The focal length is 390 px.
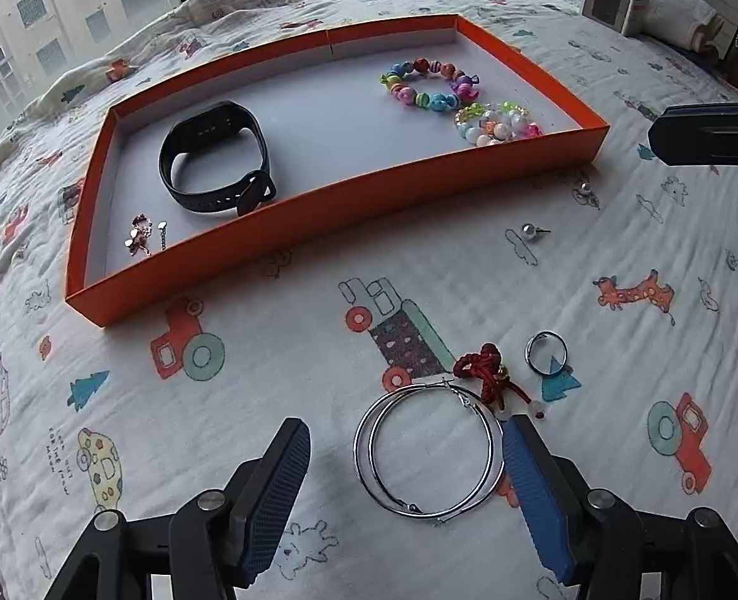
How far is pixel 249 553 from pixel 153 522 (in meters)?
0.027

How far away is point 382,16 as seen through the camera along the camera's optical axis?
330 millimetres

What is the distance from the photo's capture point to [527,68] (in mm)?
221

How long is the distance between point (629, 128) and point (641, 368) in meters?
0.200

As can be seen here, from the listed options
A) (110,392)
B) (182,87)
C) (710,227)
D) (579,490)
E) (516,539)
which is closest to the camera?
(579,490)

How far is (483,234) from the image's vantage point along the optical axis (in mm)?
176

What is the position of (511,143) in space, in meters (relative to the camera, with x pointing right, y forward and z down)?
(0.067, 0.166, -0.077)

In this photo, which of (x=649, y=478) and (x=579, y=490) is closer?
(x=579, y=490)

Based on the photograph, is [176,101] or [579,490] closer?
[579,490]

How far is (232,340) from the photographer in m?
0.158

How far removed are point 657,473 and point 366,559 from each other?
119 mm

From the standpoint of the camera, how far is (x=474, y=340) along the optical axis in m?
0.150

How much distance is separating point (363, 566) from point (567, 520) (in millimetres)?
78

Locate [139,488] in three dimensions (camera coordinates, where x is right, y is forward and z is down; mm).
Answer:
(-99, 127, 76)

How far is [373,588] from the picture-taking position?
106 mm

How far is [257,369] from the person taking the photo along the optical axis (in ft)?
0.495

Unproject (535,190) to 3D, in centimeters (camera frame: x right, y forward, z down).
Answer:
(8.9, 19.0, -6.0)

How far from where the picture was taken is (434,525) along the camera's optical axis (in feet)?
0.379

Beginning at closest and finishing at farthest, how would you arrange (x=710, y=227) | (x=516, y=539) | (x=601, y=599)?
(x=601, y=599) < (x=516, y=539) < (x=710, y=227)

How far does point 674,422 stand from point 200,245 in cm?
21.7

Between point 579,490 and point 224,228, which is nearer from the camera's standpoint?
point 579,490

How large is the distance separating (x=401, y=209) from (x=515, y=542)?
0.504ft

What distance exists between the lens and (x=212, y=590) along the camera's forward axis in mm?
49
